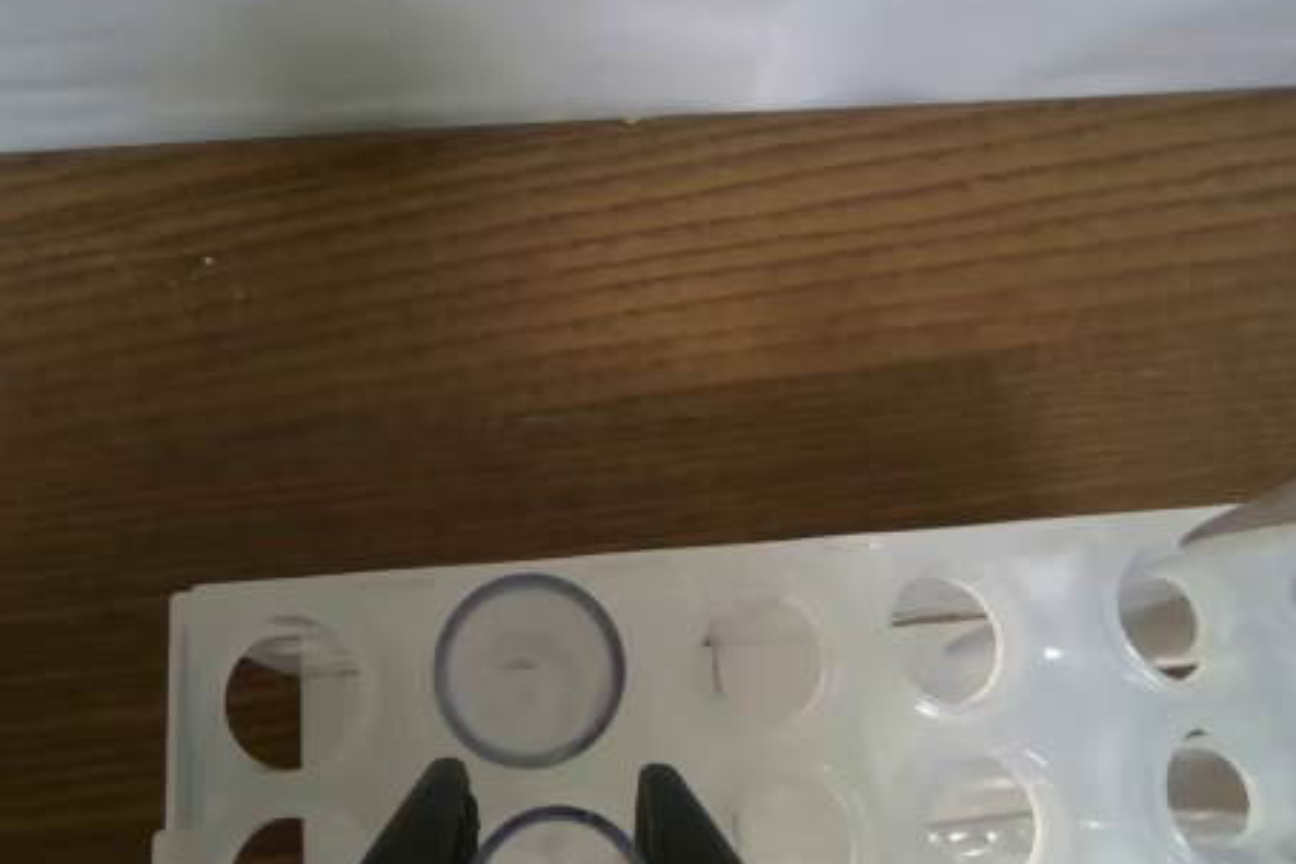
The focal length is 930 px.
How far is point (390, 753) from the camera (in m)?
0.111
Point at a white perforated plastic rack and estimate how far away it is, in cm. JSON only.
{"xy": [1025, 733], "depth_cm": 12.1}
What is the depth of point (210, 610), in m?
0.116
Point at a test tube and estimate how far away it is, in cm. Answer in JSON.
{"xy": [530, 645], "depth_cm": 11.4}
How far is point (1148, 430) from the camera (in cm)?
23.6
